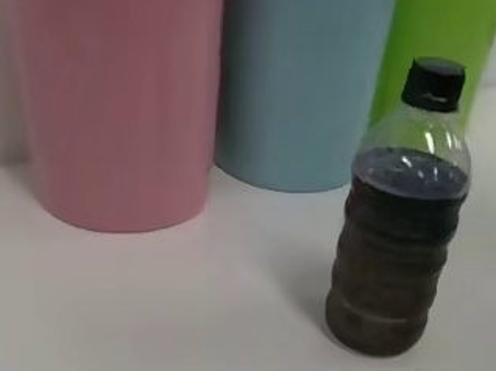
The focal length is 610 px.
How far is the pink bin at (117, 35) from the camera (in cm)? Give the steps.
Actual size ≈ 14.4 cm
Edge pixels: (19, 56), (218, 72)
Apparent size = √((218 − 19)² + (72 − 56)²) = 200 px
Distance = focal length × actual size ÷ apparent size = 610 × 14.4 ÷ 200 = 43.9 cm
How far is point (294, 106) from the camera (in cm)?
53.0
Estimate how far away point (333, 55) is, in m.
0.508
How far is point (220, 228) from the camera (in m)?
0.517
